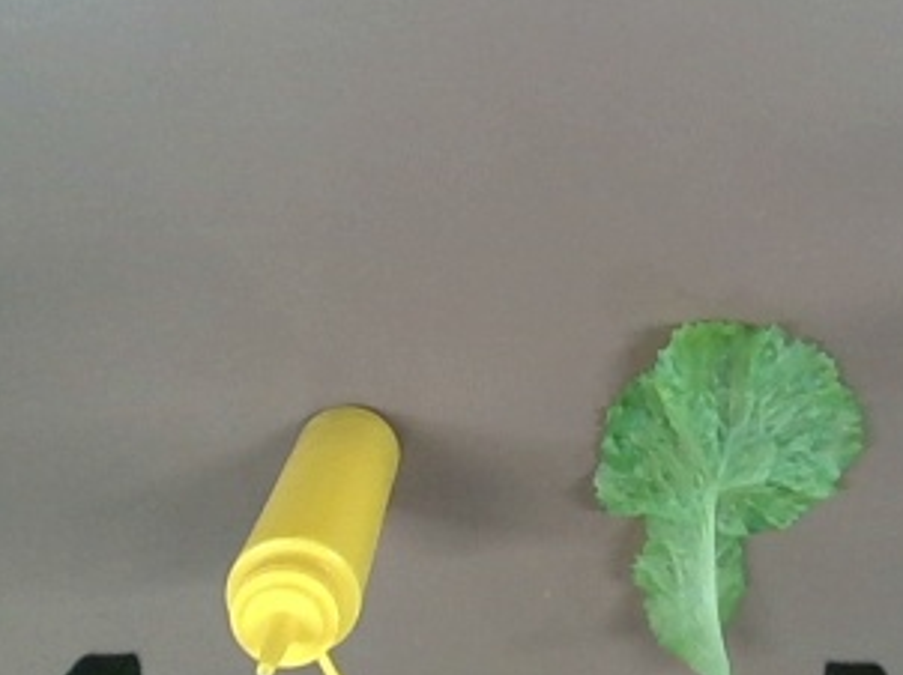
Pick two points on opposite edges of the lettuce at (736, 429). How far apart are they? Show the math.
True size ≈ 14.3 cm
Edges: (640, 598), (789, 336)
Apparent size = √((789 - 640)² + (598 - 336)²) = 301 px
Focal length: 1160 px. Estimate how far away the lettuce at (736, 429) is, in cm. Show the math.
Depth = focal length × true size / apparent size = 1160 × 14.3 / 301 = 55.1 cm
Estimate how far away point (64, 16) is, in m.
0.48
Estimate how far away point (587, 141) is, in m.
0.51
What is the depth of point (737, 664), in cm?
57.6
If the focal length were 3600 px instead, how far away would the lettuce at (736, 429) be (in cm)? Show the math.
Depth = focal length × true size / apparent size = 3600 × 14.3 / 301 = 171.0 cm
